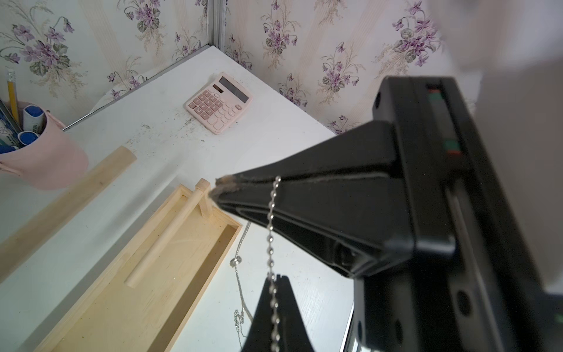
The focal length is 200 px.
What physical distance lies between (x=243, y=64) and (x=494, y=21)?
0.64 m

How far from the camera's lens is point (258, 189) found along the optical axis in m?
0.09

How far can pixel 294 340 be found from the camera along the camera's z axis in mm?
60

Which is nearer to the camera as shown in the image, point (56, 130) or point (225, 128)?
point (56, 130)

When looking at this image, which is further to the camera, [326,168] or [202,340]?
[202,340]

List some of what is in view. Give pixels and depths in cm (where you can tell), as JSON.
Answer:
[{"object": "silver ball-chain necklace", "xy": [270, 226]}, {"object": "low dowel", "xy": [164, 240], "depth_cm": 25.3}]

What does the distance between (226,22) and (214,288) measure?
719 millimetres

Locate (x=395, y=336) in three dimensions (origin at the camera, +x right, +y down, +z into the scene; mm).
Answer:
(43, 56, 72)

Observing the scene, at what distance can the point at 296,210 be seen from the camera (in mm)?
74

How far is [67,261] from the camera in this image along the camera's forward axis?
0.33 meters

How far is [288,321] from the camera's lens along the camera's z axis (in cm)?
6.7

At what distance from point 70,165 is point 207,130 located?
26.3cm

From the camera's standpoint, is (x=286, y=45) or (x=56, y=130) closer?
(x=56, y=130)

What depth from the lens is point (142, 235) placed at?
0.35m

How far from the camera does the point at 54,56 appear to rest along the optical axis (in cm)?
36.5

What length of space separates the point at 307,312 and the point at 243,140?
15.77 inches

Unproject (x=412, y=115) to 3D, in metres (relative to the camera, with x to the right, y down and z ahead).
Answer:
(0.052, -0.021, 0.077)

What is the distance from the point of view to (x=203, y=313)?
1.149 ft
